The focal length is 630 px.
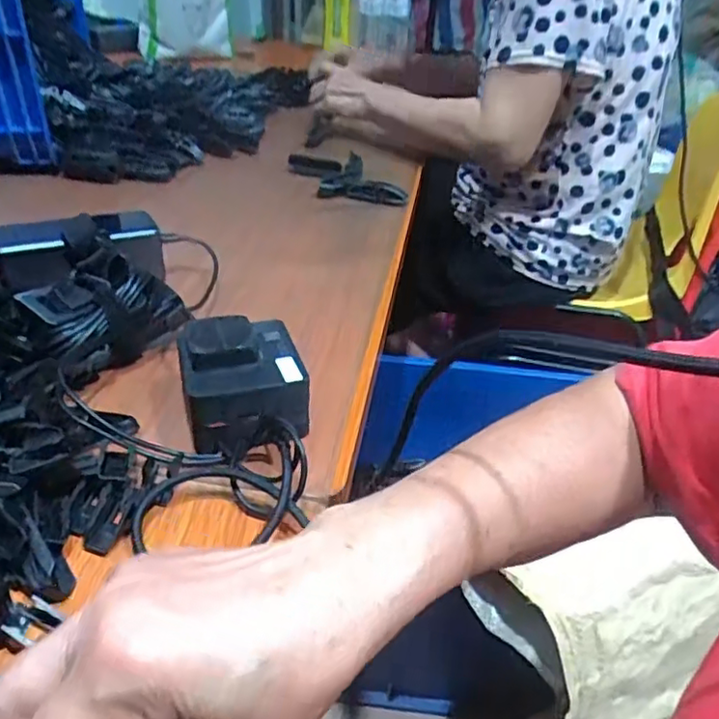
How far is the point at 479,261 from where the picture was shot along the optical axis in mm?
965

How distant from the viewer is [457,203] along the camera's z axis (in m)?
1.052

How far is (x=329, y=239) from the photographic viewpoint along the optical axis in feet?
2.220

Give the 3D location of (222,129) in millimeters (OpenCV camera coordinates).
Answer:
(-202, -337, 944)

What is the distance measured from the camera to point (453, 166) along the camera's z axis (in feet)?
3.344

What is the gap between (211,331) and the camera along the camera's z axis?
393 millimetres

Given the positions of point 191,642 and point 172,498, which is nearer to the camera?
point 191,642

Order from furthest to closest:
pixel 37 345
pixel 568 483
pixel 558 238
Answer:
pixel 558 238
pixel 37 345
pixel 568 483

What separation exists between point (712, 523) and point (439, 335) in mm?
789

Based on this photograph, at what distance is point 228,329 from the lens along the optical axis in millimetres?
397

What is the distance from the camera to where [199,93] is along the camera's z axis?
3.215 ft

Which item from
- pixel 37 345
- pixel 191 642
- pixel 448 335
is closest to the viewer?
pixel 191 642

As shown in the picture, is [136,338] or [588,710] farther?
[588,710]

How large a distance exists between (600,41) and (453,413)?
569 millimetres

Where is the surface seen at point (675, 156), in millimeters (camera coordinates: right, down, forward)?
(581, -372, 1185)

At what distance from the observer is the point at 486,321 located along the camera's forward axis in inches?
40.61

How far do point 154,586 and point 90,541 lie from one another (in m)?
0.149

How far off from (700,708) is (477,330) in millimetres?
836

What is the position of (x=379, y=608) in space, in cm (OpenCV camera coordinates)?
(0.7, 8.4, 21.0)

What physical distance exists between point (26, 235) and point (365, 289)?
0.297 metres

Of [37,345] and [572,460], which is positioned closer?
[572,460]

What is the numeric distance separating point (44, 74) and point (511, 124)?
0.663 metres

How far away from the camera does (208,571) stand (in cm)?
20.9
